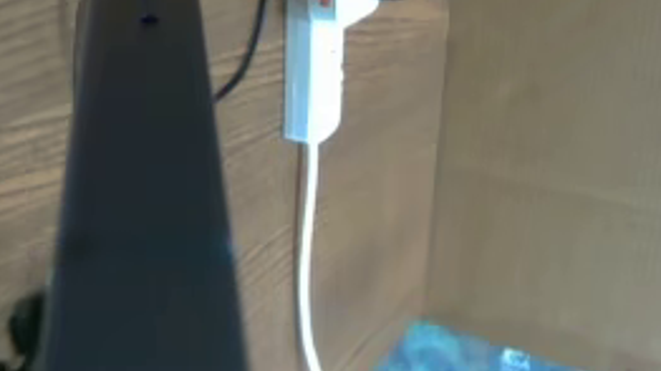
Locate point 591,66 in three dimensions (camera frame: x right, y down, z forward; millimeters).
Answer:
(272, -130, 946)

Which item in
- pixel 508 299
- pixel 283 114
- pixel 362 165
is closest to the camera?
pixel 283 114

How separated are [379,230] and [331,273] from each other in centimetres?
11.4

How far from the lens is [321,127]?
0.677 meters

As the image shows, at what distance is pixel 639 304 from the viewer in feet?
3.270

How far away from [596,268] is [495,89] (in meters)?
0.225

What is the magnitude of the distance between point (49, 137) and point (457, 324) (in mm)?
776

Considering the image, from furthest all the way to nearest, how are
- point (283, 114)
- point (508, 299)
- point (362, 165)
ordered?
1. point (508, 299)
2. point (362, 165)
3. point (283, 114)

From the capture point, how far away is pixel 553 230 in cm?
101.6

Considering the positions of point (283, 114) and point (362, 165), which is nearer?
point (283, 114)

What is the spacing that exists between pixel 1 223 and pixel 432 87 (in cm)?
66.8

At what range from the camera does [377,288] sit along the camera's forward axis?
95.8 centimetres

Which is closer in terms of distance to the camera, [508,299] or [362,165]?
[362,165]

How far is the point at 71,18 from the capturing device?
416 millimetres

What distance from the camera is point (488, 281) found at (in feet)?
3.516

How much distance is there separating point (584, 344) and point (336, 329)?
32.7cm

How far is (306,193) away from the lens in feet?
2.367

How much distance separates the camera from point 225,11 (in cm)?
55.5

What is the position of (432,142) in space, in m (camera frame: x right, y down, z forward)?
(0.117, -0.054, 1.033)

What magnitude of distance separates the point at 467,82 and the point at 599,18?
0.509 ft

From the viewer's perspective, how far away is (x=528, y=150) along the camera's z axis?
39.46 inches

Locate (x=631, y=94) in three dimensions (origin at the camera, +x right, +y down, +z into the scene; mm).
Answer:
(307, -99, 937)
